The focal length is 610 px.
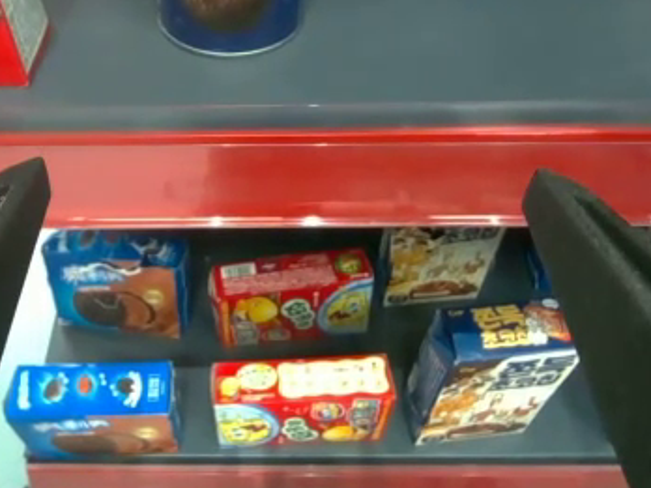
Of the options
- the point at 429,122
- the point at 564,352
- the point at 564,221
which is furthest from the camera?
the point at 564,352

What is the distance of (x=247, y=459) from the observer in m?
0.565

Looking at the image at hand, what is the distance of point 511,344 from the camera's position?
19.74 inches

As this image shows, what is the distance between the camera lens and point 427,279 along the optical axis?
0.639 meters

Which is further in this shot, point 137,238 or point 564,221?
point 137,238

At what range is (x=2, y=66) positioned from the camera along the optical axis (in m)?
0.238

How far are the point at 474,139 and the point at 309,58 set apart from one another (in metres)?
0.079

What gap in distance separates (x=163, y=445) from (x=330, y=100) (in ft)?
1.365

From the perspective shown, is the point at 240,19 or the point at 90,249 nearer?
the point at 240,19

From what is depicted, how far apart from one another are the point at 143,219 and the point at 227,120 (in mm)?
56

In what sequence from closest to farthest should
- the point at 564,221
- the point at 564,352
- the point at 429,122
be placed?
the point at 564,221 → the point at 429,122 → the point at 564,352

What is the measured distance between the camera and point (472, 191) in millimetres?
265

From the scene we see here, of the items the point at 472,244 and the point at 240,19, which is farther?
the point at 472,244

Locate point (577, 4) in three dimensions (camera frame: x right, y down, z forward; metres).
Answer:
(0.120, -0.116, 0.312)

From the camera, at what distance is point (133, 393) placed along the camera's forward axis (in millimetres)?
528

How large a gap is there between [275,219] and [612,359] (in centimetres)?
17.1

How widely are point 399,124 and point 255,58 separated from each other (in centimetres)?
7.0

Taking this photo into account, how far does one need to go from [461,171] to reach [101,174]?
0.480 feet

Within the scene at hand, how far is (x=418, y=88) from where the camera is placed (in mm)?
264

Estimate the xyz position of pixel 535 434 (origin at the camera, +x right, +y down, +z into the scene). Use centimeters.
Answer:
(18.6, 17.1, 59.3)

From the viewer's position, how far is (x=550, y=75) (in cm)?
27.6

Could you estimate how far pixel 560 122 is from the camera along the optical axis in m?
0.264

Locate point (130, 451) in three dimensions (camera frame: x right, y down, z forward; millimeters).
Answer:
(-181, 192, 555)
